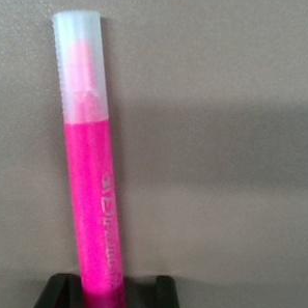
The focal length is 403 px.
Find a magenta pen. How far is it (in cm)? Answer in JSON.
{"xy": [94, 237], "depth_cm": 13.9}
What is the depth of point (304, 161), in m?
0.143
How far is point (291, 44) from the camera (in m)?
0.134
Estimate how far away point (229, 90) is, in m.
0.138
